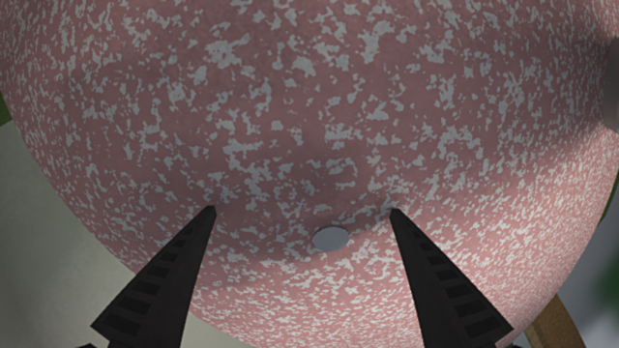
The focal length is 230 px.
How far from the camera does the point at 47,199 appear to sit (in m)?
0.257

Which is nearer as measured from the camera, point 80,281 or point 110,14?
point 110,14

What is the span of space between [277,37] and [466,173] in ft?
0.356

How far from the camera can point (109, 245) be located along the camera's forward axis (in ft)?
0.410

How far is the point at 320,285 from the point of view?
14.3 centimetres

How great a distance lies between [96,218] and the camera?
11.2 cm

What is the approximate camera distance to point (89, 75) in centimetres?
6.9

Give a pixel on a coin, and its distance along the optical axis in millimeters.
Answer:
[331, 238], 117 millimeters

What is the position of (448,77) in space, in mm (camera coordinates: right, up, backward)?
(57, 39, -79)

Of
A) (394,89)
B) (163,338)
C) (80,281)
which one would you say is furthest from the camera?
(80,281)

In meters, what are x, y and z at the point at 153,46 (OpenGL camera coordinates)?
(-0.061, 0.050, -0.068)

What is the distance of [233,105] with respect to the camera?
0.273 ft

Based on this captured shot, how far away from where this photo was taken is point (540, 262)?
0.573 ft

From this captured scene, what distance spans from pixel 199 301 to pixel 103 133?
0.144 metres

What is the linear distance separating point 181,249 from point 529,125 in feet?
0.594

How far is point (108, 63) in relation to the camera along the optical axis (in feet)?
0.222

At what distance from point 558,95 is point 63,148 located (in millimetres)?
302

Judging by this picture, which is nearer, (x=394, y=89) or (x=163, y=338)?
(x=163, y=338)
